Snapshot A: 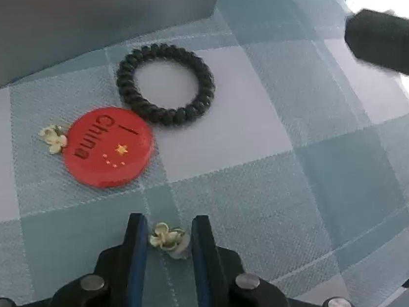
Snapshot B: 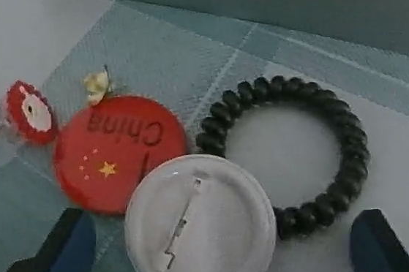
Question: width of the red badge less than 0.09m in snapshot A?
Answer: Yes

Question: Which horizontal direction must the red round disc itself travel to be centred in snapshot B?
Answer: Right

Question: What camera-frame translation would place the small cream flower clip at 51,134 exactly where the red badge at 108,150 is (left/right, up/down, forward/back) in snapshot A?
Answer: 0.03m right, 0.01m down, 0.00m back

